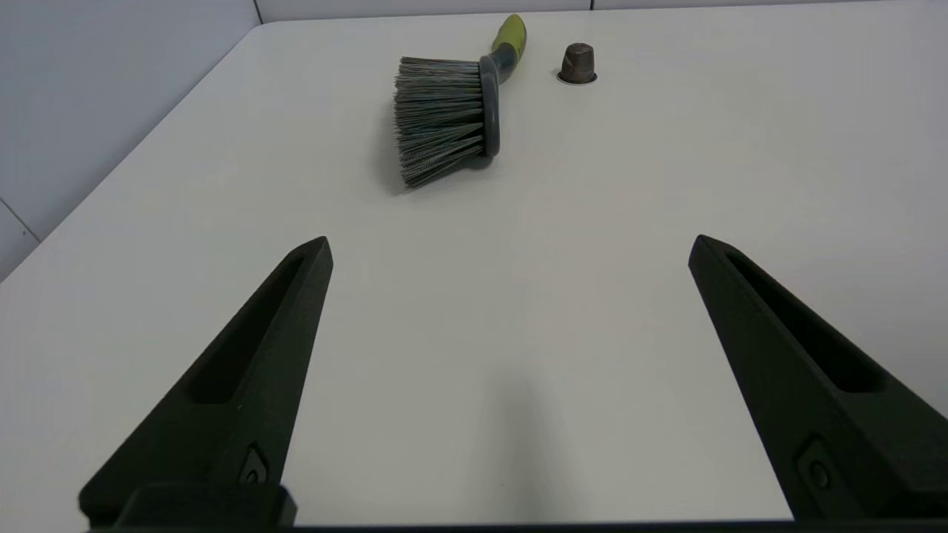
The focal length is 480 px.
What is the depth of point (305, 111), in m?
0.413
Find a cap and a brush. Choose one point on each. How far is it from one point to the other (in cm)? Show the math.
Cap: at (577, 64), depth ≈ 41.8 cm
Brush: at (452, 104), depth ≈ 32.1 cm
Gap across the image ≈ 12.5 cm
Depth gap = 41.8 - 32.1 = 9.7 cm
Straight-line distance = sqrt(gap across the image^2 + depth gap^2) = sqrt(12.5^2 + 9.7^2) = 15.8 cm
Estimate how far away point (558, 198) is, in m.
0.307
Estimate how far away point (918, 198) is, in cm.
29.3
